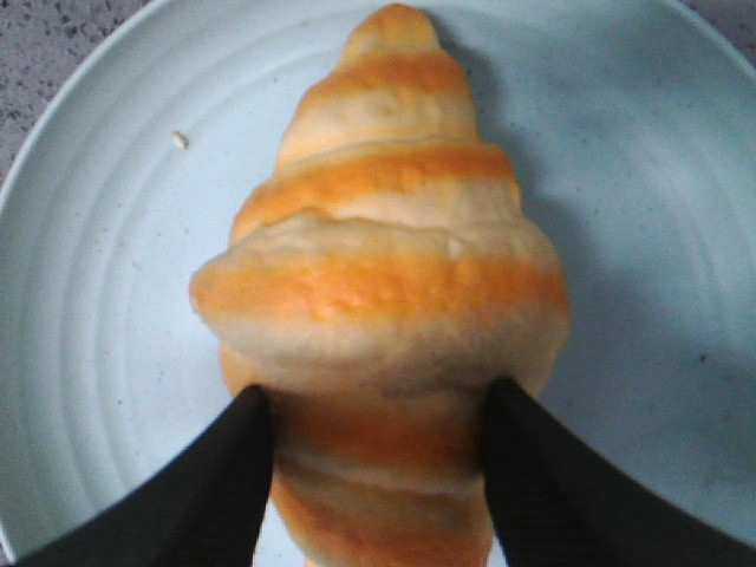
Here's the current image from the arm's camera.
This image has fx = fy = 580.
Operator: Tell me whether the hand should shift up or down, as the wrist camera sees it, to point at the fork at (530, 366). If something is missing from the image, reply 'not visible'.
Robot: not visible
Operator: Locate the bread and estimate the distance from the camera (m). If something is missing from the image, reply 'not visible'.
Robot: (383, 295), 0.104 metres
